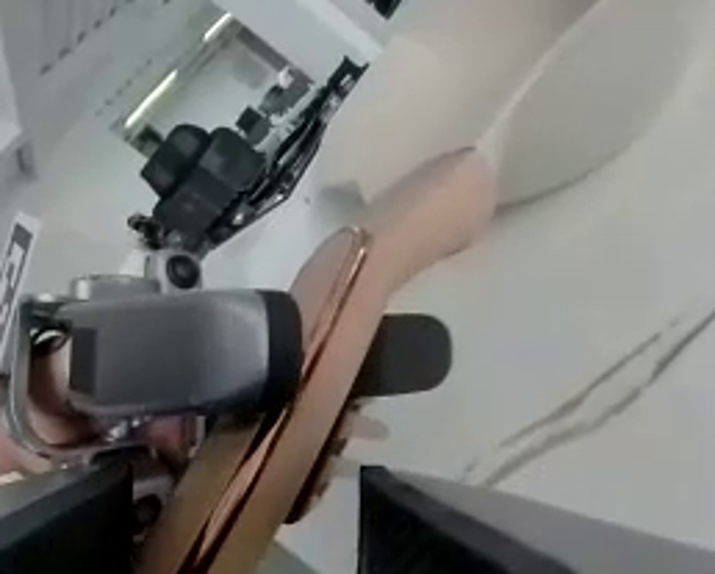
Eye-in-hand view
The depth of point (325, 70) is 127 centimetres.
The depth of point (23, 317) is 12 centimetres.
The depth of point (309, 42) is 120 centimetres.
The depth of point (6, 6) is 142 centimetres.
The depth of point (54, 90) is 282 centimetres.
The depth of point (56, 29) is 230 centimetres.
